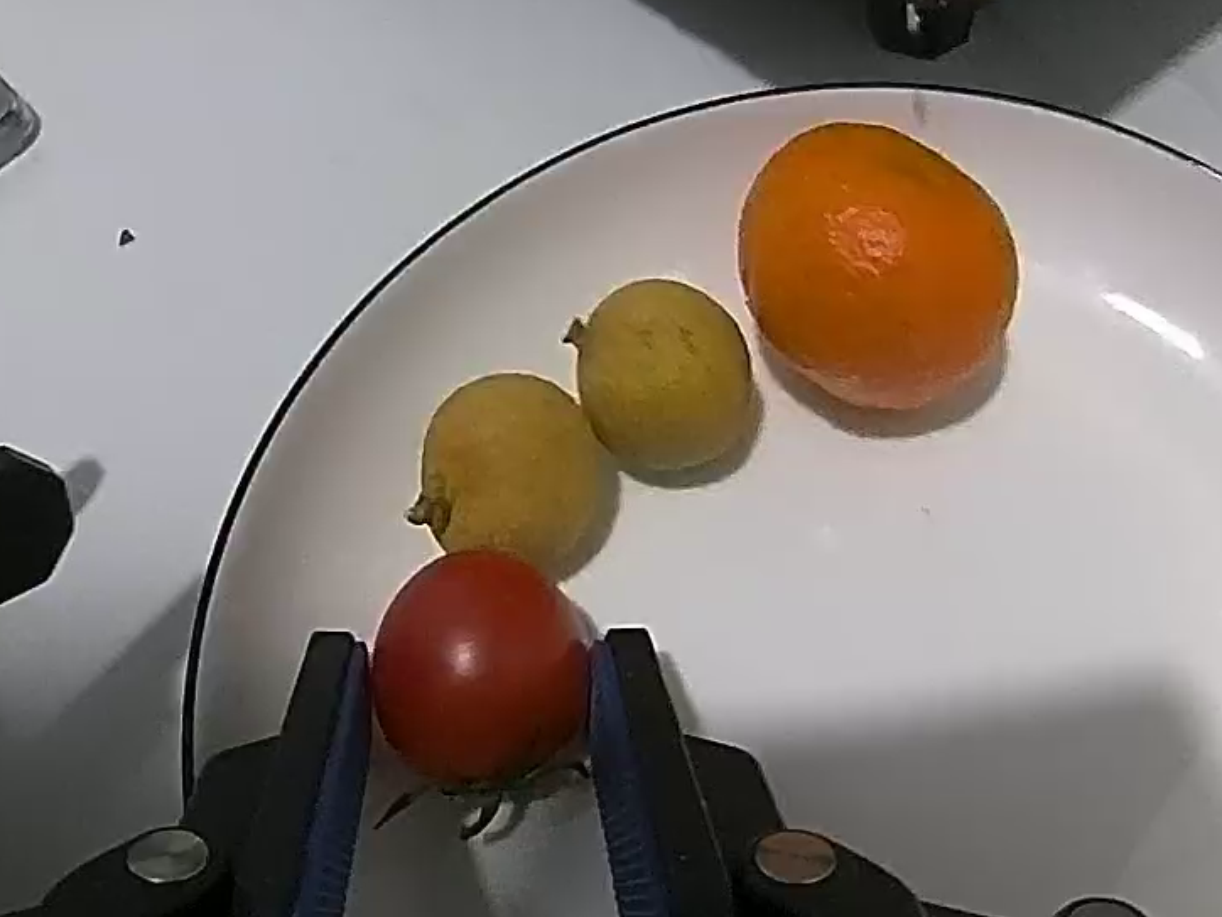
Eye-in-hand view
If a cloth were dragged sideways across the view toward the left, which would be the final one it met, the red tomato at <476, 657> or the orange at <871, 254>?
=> The red tomato
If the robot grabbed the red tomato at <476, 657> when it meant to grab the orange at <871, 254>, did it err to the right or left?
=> Left
